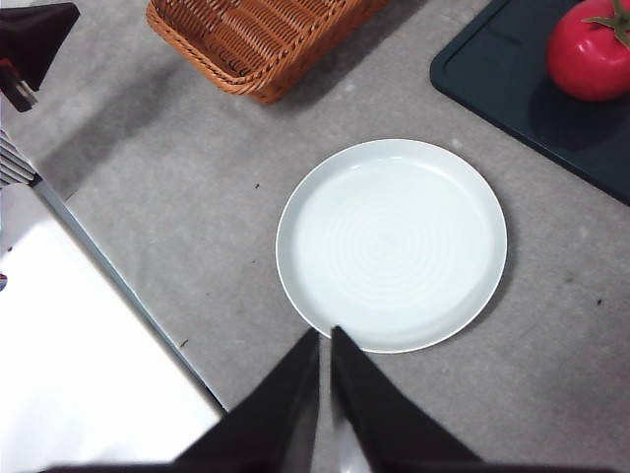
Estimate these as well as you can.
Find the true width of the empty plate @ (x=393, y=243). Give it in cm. 18.6cm
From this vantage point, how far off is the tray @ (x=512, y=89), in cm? 40.0cm
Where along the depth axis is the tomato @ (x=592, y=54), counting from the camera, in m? 0.332m
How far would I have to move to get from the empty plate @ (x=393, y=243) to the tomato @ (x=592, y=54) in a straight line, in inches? 8.1in
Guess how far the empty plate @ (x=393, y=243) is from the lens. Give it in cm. 37.2cm
